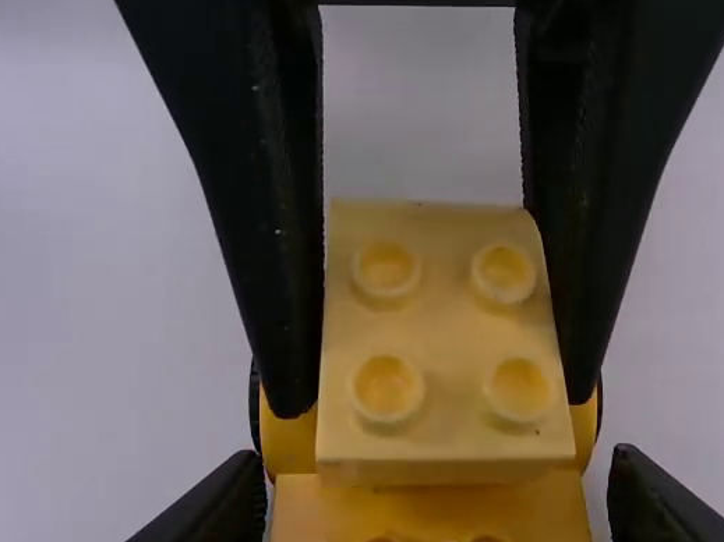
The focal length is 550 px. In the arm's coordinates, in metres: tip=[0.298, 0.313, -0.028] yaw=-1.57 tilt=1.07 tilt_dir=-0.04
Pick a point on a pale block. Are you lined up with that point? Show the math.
Pale block: pixel (444, 339)
Where the gripper would land if lowered vertically: (435, 482)
Error right in the image ≈ 0.000 m
Error up in the image ≈ 0.010 m
Image right, in the arm's axes = (cos(yaw), sin(yaw)) = (cos(-1.57), sin(-1.57)) = (0.001, -1.000)
Image up, in the arm's axes = (-sin(yaw), cos(yaw)) = (1.000, 0.001)
Move = error right · image right + error up · image up = 0.000 · (0.001, -1.000) + 0.010 · (1.000, 0.001) = (0.010, 0.000) m
Goal = tip + move = (0.298, 0.313) + (0.010, 0.000) = (0.308, 0.313) m
Distance to move = √(0.010² + 0.000²) = 0.010 m
Lined up (within 0.02 m)? 0.010 < 0.02, so yes
